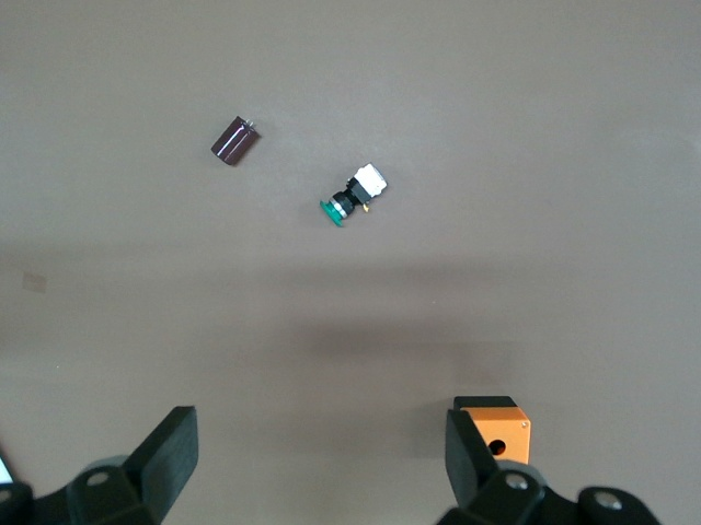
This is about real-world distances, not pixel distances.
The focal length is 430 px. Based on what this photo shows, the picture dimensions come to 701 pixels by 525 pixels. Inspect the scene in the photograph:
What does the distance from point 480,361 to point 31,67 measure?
0.656 meters

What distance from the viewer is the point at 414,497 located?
0.582 metres

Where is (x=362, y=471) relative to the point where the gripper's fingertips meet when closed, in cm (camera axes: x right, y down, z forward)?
(2.3, 22.5, 41.3)

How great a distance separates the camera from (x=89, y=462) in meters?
0.578

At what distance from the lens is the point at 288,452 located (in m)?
0.573

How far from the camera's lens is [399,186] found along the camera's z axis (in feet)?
1.690

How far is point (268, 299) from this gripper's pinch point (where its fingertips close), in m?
0.388

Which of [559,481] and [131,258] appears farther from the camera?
[559,481]

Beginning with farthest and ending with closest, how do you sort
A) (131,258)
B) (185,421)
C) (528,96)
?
(131,258)
(528,96)
(185,421)

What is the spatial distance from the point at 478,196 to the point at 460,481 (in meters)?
0.434

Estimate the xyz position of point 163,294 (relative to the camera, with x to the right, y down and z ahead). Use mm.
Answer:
(-242, 39, 539)

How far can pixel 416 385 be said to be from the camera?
0.556 m

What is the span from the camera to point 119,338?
54.9 cm

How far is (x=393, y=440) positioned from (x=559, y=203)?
0.373m

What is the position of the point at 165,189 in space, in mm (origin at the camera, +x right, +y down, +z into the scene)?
(-230, -92, 518)

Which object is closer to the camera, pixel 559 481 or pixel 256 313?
pixel 256 313

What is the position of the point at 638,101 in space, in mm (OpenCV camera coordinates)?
(338, -194, 498)

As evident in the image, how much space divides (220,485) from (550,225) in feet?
1.829

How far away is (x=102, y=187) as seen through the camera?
518mm

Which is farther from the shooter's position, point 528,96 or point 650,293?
point 650,293

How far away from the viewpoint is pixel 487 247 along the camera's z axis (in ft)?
1.728

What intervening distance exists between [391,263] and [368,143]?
148 millimetres

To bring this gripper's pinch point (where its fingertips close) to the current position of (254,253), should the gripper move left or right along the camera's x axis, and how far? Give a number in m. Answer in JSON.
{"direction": "left", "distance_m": 0.112}

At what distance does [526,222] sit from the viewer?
52.1 centimetres

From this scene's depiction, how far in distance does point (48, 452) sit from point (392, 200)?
57.7 cm

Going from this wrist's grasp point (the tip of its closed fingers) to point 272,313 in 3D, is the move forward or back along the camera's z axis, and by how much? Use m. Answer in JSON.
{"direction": "forward", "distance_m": 0.378}

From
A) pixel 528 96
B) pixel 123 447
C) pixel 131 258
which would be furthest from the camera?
pixel 123 447
